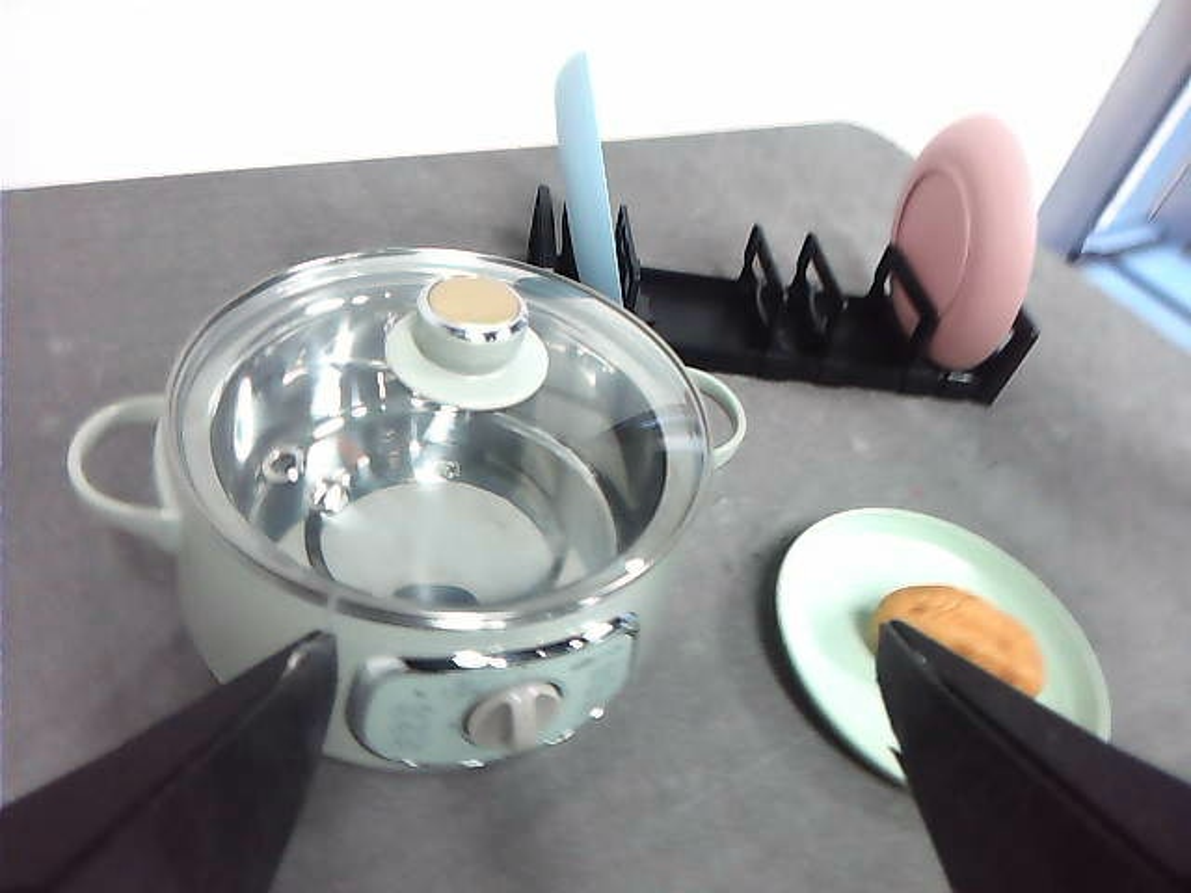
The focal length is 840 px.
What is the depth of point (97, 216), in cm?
65.8
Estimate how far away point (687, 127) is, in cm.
103.0
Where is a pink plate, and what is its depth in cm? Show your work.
Location: (963, 240)
Edges: (936, 365), (993, 116)
Apparent size = sqrt((993 - 936)**2 + (365 - 116)**2) = 255 px
Physical size ~ 19.2 cm
Distance = focal length * physical size / apparent size = 840 * 19.2 / 255 = 63.2 cm
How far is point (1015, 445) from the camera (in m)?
0.71
